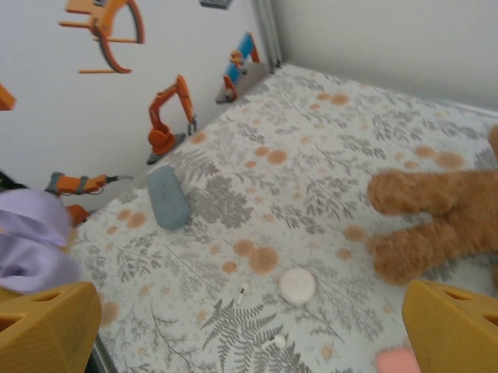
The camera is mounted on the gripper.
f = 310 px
The earbud at 278,341 is the target. How far do I shift sideways and vertically to align (inches)? No need to be exact.
Answer:
right: 1 and down: 11
Should the TCP slide left or right to align with the brown teddy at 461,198?
Answer:
right
I need the approach-axis distance from the fingertips to the earbud at 278,341. Report lengths in inches. No need to be exact. Number only.
Answer:
7
Quick check: fingertips to the brown teddy, along the approach axis, how far (inches)? No need to be exact. Number only.
Answer:
10
